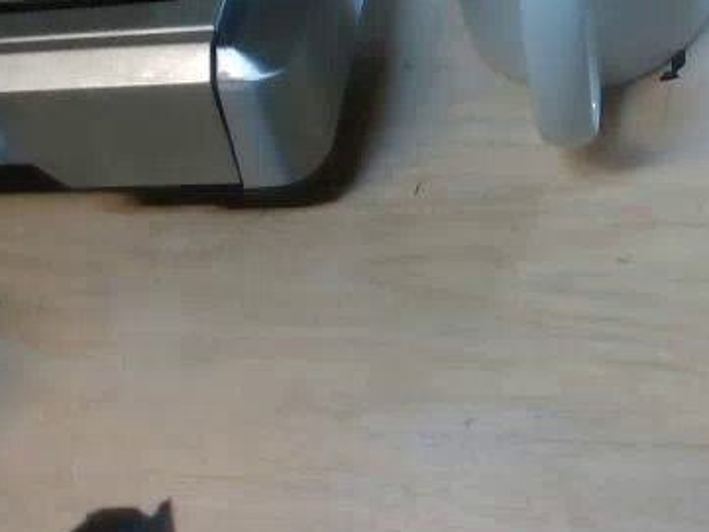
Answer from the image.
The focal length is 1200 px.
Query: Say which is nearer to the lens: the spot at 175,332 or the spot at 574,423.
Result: spot at 574,423
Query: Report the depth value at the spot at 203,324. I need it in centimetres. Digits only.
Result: 35.4
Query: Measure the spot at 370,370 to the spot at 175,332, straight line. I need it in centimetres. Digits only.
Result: 6.2
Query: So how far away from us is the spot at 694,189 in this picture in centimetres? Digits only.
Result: 33.6
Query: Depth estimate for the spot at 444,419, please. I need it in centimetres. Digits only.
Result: 31.6
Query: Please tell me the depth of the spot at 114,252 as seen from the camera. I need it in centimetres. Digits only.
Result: 37.9
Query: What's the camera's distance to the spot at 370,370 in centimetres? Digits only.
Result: 33.0
